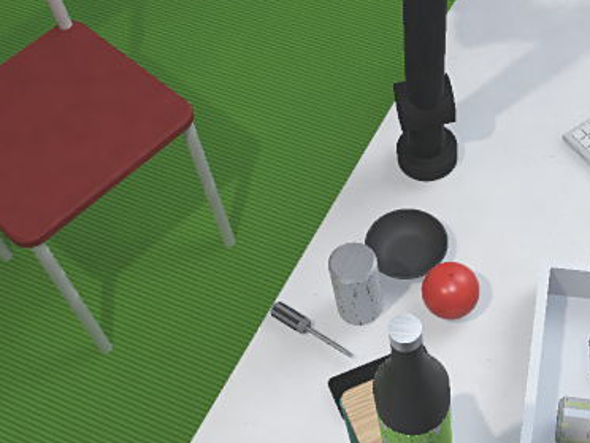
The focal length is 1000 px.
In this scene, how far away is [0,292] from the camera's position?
245.1cm

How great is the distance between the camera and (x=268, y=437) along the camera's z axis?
1.349m

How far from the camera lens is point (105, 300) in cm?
239.5

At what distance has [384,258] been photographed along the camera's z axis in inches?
58.33

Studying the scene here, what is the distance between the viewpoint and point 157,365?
227.4cm

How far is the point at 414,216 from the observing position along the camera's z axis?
149.5 cm

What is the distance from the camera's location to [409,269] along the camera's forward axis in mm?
1465

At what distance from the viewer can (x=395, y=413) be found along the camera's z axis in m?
0.942
